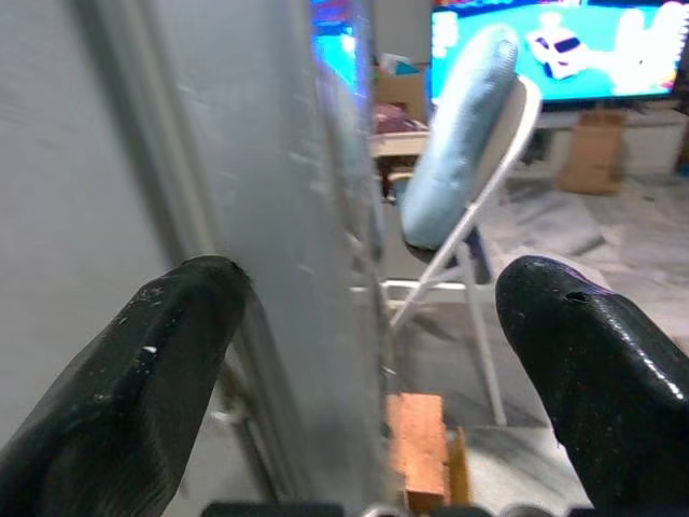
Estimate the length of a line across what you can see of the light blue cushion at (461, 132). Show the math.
Real size: about 44.0 cm
Endpoints: (409, 242), (511, 29)
Size in the image = sqrt((511 - 409)^2 + (242 - 29)^2) = 236 px
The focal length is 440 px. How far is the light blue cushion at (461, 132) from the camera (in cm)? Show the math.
Depth = focal length * real size / size in the image = 440 * 44.0 / 236 = 82.0 cm
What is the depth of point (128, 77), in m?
0.08
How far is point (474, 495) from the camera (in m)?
0.90
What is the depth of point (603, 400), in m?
0.07
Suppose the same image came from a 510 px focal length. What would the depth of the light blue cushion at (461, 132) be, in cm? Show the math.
Depth = focal length * real size / size in the image = 510 * 44.0 / 236 = 95.1 cm
